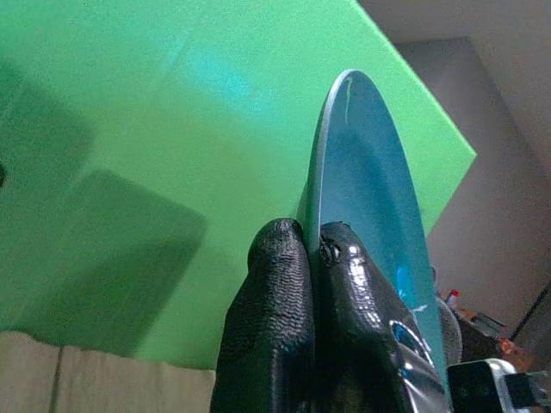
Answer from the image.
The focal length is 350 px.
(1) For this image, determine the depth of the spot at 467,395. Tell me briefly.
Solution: The spot at 467,395 has a depth from the camera of 0.269 m.
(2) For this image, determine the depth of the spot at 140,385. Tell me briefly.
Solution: The spot at 140,385 has a depth from the camera of 0.388 m.
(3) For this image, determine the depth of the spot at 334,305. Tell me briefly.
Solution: The spot at 334,305 has a depth from the camera of 0.065 m.
